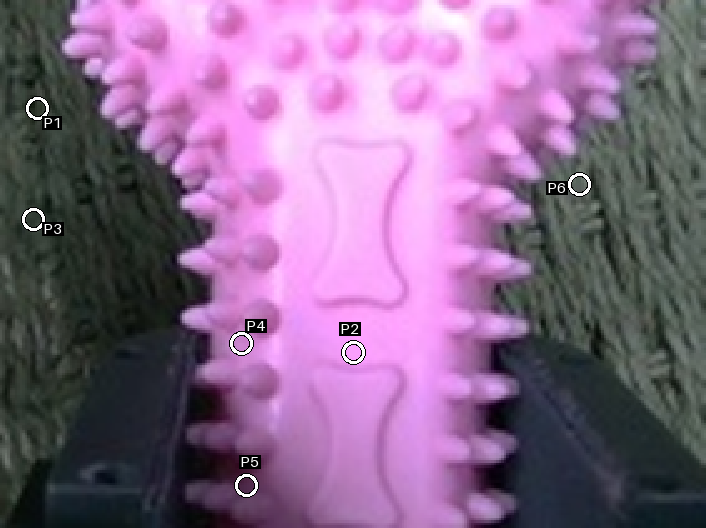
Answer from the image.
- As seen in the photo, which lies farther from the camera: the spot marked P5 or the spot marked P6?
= spot marked P6
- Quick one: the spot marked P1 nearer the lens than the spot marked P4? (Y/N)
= N
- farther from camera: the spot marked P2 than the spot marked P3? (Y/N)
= N
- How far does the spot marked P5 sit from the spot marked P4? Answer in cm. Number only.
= 1.2
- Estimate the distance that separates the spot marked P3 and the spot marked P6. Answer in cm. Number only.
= 9.5
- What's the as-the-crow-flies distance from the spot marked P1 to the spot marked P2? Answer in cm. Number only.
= 11.9
